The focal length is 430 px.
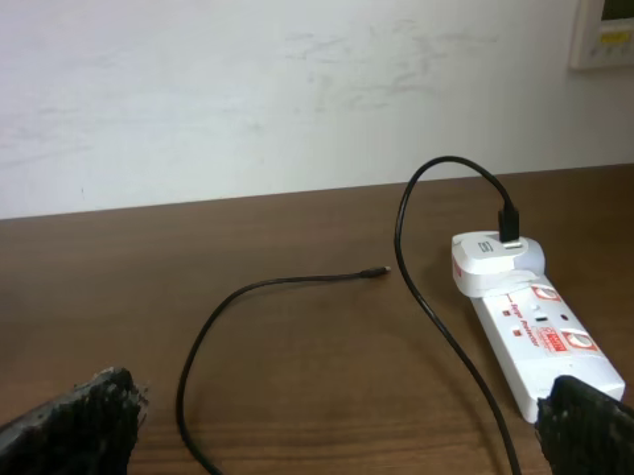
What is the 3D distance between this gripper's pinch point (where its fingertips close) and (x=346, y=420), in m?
0.21

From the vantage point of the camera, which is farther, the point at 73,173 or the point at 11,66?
the point at 73,173

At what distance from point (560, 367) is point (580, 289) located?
135 mm

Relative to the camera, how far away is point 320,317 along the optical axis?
1.268ft

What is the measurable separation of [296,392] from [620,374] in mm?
233

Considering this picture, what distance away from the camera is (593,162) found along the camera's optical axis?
60.6 cm

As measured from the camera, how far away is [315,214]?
572 millimetres

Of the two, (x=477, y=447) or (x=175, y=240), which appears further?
(x=175, y=240)

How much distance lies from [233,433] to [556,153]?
1.868 ft

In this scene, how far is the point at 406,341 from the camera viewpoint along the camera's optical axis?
13.72 inches

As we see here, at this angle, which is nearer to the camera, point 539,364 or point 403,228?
point 539,364

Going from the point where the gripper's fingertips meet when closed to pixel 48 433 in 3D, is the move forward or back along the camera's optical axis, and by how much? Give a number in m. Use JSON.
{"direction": "back", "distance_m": 0.024}

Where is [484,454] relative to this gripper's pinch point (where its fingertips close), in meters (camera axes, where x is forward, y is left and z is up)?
(0.161, -0.096, -0.099)

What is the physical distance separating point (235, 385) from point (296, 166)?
1.191ft

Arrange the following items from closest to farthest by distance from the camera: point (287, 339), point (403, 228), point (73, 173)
point (287, 339) < point (403, 228) < point (73, 173)

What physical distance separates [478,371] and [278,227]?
0.31 metres

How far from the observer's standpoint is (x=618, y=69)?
1.771ft

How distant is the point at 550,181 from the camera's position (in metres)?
0.58

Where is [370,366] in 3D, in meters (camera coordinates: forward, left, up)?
(0.330, -0.042, -0.100)

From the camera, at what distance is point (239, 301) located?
0.42 meters

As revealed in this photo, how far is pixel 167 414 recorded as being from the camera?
0.31 meters

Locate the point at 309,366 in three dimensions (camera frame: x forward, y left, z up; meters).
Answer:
(0.338, 0.005, -0.101)

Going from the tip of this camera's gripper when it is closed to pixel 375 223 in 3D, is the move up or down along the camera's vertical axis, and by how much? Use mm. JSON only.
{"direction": "up", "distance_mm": 52}

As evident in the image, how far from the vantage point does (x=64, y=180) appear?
635 millimetres

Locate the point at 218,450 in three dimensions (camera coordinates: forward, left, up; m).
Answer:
(0.283, 0.064, -0.139)

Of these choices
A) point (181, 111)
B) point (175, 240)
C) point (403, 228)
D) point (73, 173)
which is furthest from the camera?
point (73, 173)

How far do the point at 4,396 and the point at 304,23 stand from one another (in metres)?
0.48
